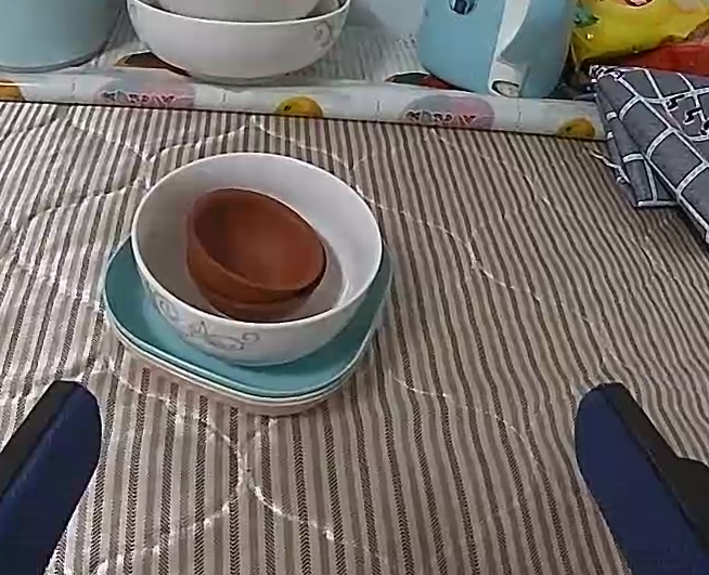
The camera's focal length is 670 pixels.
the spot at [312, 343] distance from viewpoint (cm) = 30.4
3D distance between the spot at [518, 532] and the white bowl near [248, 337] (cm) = 16.4
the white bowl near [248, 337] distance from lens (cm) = 28.9
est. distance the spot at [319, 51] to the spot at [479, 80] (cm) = 14.9
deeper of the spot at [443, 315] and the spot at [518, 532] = spot at [443, 315]
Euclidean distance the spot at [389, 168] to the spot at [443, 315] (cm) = 14.2
